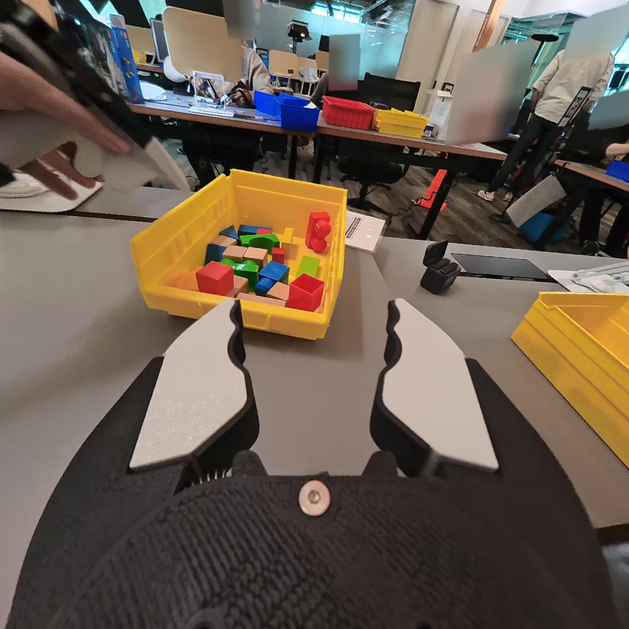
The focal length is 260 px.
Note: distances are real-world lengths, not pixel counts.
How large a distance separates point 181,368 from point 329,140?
1990mm

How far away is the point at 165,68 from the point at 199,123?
1.184ft

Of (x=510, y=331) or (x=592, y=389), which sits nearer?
(x=592, y=389)

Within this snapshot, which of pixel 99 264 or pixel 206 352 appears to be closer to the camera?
pixel 206 352

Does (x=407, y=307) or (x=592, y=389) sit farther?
(x=592, y=389)

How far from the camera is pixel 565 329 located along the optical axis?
401 mm

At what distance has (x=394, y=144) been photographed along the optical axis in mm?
1534

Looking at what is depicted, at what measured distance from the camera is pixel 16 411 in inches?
8.85

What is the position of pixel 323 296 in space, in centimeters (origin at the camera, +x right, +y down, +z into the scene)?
(1.2, -2.3, 33.6)

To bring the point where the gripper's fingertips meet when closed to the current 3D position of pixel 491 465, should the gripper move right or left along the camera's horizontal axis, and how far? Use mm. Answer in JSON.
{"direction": "right", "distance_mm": 39}

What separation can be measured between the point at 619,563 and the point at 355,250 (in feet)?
1.651

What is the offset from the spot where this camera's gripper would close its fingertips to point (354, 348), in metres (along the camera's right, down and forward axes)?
(0.050, 0.050, 0.189)

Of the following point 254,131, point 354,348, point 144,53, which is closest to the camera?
point 354,348

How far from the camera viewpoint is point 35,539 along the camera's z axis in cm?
4.8

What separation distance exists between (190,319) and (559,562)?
34.7 centimetres

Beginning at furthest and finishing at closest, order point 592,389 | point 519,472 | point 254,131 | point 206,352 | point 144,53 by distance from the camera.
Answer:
point 144,53 > point 254,131 > point 592,389 > point 206,352 > point 519,472

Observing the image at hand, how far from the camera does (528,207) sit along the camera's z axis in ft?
8.421

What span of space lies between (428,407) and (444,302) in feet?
1.773

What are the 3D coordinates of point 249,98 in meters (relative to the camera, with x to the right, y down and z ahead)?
(-0.410, -1.370, 1.673)

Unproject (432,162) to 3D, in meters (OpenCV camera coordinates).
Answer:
(0.767, -0.990, 1.713)

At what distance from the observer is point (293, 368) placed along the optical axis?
298 mm

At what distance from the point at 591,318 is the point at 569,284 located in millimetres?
257

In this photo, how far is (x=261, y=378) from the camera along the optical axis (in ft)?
0.925

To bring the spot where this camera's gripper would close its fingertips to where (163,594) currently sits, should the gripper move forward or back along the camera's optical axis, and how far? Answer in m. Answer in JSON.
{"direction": "back", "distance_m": 0.106}

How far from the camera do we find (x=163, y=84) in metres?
2.190

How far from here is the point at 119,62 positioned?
3.999ft

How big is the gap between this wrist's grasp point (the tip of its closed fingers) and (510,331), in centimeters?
53.2
